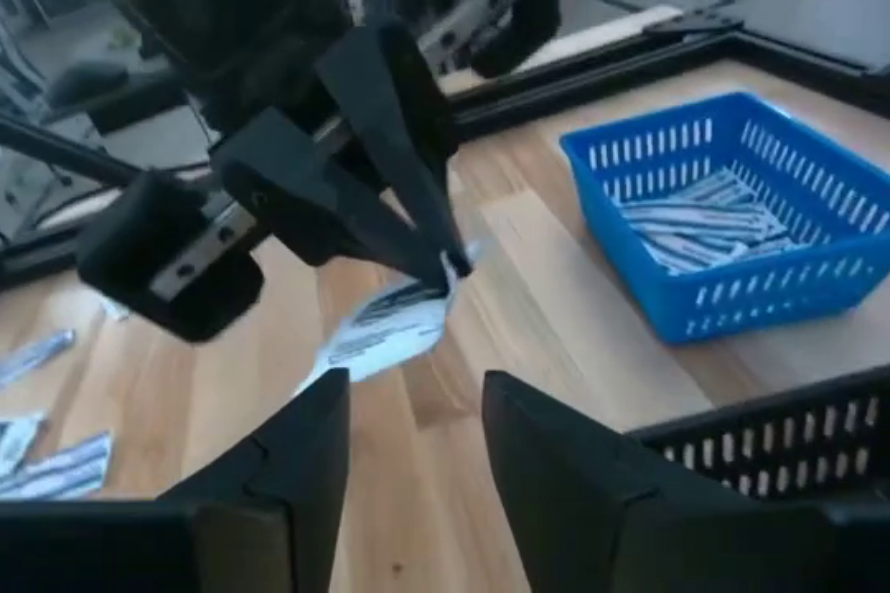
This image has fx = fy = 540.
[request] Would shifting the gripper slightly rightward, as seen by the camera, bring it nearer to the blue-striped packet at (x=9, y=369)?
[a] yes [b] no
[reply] b
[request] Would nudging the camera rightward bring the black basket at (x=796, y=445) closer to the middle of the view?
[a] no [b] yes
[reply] b
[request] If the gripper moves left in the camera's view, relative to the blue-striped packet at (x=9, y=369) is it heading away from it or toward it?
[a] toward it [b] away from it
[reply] a
